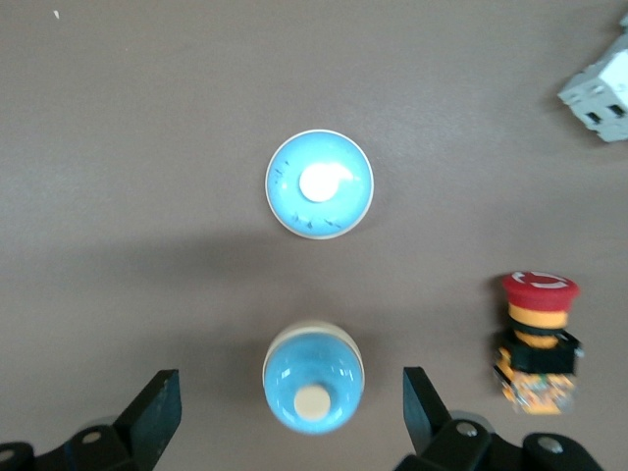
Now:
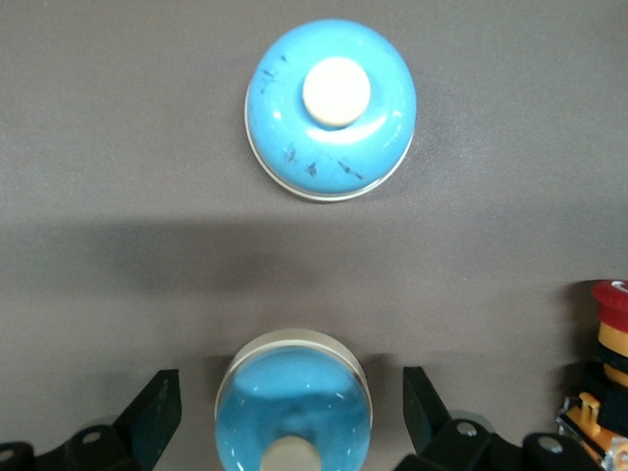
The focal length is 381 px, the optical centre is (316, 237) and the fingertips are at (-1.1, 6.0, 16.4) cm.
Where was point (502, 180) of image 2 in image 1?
[438, 213]
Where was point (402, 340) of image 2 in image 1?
[381, 323]
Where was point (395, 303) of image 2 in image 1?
[374, 299]
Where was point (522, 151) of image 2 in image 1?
[449, 193]
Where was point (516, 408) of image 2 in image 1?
[463, 363]
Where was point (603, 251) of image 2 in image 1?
[509, 253]
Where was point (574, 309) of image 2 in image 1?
[495, 293]
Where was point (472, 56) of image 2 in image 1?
[413, 135]
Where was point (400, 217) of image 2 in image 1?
[371, 243]
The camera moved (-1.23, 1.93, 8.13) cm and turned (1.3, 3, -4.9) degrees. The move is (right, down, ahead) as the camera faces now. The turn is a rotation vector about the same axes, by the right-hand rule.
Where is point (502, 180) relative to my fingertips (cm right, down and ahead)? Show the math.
Match in image 1: (438, 213)
Lens distortion: small
Without the rotation = (438, 213) rotated by (-1.3, -3, 4.9) degrees = (417, 231)
Shift in x = 417 − 502 = -85 px
Pixels from centre = 417 − 316 = 101 px
Depth = (focal length × move right − pixels from centre × move ahead) ÷ shift = (381 × (-1.23) − 101 × 8.13) ÷ (-85) = (-468.63 − 821.13) ÷ (-85) = -1289.76 ÷ (-85) = 15.2 cm
Right of the camera = (x − centre x) × depth ÷ focal length = (502 − 316) × 15.2 ÷ 381 = 7.4 cm
Down from the camera = (y − centre y) × depth ÷ focal length = (180 − 237) × 15.2 ÷ 381 = -2.3 cm
From the fingertips = (right, down, depth) − fingertips = (7.4, -2.3, 15.2) − (-1.1, 6.0, 16.4) = (8.5, -8.3, -1.2) cm
Is that point where the fingertips would close? no
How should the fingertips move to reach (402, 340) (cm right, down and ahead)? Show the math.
Match in image 1: (381, 323)
Lens distortion: small
Without the rotation = (381, 323) rotated by (-1.3, -3, 4.9) degrees = (353, 336)
Shift in x = 353 − 402 = -49 px
Pixels from centre = 353 − 316 = 37 px
Depth = (focal length × move right − pixels from centre × move ahead) ÷ shift = (381 × (-1.23) − 37 × 8.13) ÷ (-49) = (-468.63 − 300.81) ÷ (-49) = -769.44 ÷ (-49) = 15.7 cm
Right of the camera = (x − centre x) × depth ÷ focal length = (402 − 316) × 15.7 ÷ 381 = 3.5 cm
Down from the camera = (y − centre y) × depth ÷ focal length = (340 − 237) × 15.7 ÷ 381 = 4.2 cm
From the fingertips = (right, down, depth) − fingertips = (3.5, 4.2, 15.7) − (-1.1, 6.0, 16.4) = (4.6, -1.8, -0.7) cm
Is that point where the fingertips would close? maybe
